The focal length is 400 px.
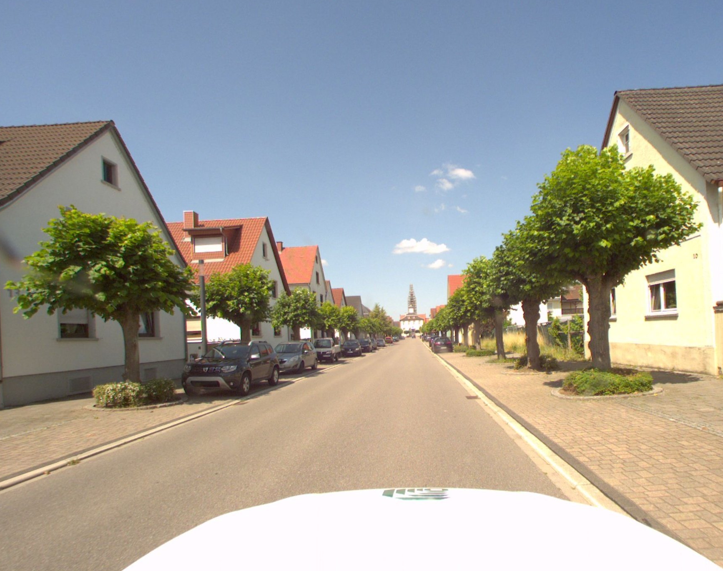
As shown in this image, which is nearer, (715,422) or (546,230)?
(715,422)

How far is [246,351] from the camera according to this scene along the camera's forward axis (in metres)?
15.6

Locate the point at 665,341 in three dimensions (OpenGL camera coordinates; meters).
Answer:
(9.10, -1.61, -10.95)

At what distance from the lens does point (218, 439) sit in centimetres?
679

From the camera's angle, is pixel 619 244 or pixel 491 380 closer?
pixel 619 244

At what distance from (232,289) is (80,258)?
7.01 m

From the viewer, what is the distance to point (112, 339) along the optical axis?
1531cm

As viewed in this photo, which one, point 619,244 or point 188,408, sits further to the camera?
point 188,408

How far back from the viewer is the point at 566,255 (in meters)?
7.87

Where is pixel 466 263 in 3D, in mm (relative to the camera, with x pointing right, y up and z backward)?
(5080, 1034, -19051)

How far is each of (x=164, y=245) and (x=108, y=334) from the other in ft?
20.8

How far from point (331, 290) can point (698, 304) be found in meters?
45.8

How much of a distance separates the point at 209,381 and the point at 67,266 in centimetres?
412

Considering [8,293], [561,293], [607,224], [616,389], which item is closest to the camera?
[607,224]

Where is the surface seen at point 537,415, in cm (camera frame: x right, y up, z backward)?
(320, -232, -678)

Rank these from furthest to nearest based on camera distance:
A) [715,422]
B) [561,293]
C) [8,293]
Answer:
[561,293] → [8,293] → [715,422]

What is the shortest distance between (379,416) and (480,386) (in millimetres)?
4839

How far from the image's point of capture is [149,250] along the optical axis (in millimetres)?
10963

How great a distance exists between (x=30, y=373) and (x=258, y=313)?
7315 millimetres

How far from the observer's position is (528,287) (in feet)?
37.8

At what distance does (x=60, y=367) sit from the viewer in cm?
1317

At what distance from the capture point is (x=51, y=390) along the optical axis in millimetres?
12763

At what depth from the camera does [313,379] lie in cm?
1685
